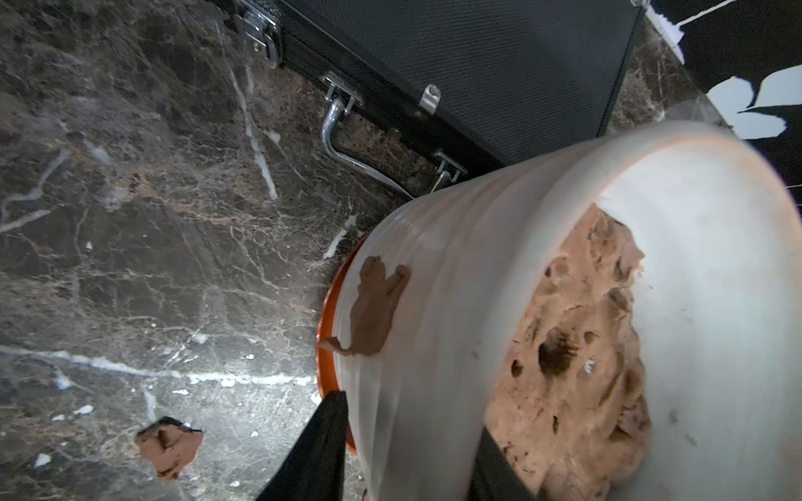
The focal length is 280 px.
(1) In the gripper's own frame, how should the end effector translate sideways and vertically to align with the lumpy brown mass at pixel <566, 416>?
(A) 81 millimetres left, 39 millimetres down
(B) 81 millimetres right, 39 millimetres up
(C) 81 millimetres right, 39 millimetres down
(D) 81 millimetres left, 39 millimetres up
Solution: C
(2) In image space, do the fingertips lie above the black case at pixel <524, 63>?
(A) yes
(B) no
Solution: B
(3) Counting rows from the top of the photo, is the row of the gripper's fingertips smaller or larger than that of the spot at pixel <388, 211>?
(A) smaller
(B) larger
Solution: B
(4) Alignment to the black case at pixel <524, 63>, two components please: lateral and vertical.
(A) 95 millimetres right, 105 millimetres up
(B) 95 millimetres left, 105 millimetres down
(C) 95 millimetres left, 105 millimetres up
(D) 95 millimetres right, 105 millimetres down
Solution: A
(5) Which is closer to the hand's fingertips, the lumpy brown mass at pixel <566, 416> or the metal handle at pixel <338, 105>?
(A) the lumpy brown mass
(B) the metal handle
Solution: A
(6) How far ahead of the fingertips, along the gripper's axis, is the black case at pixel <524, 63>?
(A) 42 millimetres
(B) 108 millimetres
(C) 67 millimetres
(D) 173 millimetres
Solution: D
